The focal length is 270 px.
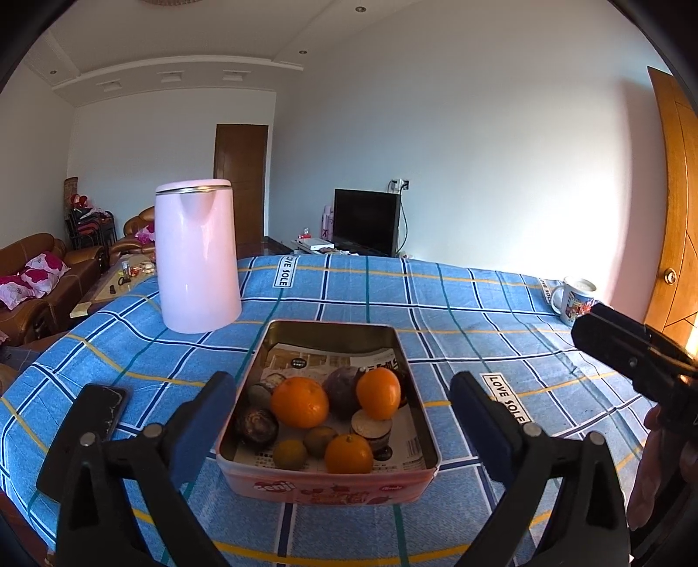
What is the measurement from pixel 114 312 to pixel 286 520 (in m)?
0.377

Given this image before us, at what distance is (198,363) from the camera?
11.01 inches

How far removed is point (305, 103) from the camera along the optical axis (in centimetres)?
273.2

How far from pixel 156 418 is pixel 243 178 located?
4469 millimetres

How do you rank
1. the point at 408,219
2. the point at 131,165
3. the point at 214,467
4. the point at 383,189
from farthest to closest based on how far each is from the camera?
the point at 131,165 → the point at 383,189 → the point at 408,219 → the point at 214,467

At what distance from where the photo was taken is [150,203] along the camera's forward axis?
3083 mm

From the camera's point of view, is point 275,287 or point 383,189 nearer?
point 275,287

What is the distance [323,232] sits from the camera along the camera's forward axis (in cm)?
261.6

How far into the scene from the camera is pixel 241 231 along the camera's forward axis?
13.773 feet

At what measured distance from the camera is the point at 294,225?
11.314ft

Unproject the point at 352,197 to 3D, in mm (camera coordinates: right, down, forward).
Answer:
(89, -799, 2002)

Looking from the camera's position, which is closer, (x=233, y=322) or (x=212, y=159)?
(x=233, y=322)

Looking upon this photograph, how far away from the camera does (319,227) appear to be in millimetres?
2879

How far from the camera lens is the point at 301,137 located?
2.937 m

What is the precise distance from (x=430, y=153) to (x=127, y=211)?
4063mm

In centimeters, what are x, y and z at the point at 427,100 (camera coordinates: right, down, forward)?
(58.7, -135.0, 137.4)

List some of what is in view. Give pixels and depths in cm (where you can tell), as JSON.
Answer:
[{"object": "dull purple fruit", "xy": [343, 386], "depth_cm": 21.7}, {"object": "pink tin", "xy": [325, 484], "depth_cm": 13.5}, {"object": "phone", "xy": [107, 410]}, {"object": "counter", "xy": [458, 323], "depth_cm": 42.9}, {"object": "pink kettle", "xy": [197, 257], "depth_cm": 32.0}, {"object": "dark round fruit", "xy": [256, 426], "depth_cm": 18.3}]

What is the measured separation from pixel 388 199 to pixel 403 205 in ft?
0.590
